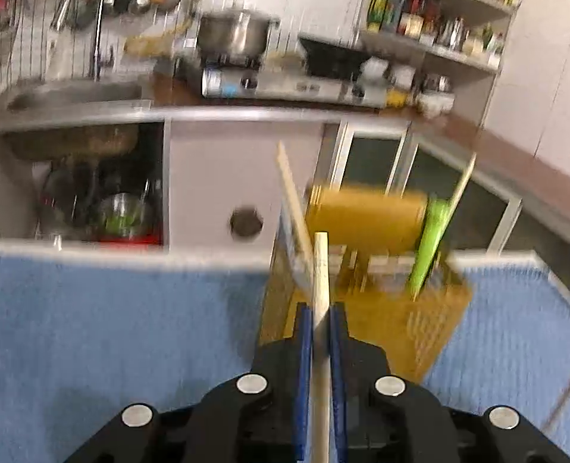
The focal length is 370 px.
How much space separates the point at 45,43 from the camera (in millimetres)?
1077

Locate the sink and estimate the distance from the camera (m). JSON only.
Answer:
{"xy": [76, 101], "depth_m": 0.919}

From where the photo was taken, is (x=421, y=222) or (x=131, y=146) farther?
(x=131, y=146)

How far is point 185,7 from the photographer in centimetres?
124.2

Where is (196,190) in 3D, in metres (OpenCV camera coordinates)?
(-0.292, -0.132, 1.176)

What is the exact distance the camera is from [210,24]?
1.043 meters

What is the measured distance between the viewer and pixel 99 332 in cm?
31.8

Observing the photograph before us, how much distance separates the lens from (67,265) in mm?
380

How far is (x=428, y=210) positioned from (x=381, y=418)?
26.3 cm

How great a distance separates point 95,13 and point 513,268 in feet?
4.857

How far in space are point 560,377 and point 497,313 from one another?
0.132 m

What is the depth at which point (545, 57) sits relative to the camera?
1.216 meters

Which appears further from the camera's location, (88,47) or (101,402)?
(88,47)

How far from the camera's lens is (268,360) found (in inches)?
3.59

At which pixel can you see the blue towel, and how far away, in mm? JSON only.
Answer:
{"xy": [22, 351], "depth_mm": 272}

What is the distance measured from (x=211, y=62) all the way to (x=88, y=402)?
1.118 meters

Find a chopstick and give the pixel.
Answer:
(320, 440)

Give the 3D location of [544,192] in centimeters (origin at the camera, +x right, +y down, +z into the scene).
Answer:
(80.1, -11.9, 92.9)

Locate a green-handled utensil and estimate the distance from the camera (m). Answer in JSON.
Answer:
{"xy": [430, 241], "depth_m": 0.306}

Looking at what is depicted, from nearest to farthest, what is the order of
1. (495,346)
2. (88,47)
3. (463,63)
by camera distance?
(495,346) < (88,47) < (463,63)

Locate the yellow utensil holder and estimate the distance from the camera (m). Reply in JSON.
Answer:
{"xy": [373, 297], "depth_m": 0.241}

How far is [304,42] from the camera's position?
1269 mm
